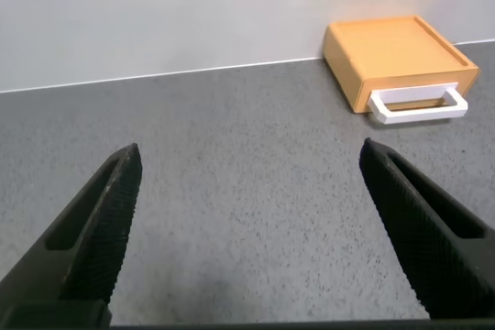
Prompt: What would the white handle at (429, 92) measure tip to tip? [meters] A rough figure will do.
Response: 0.15 meters

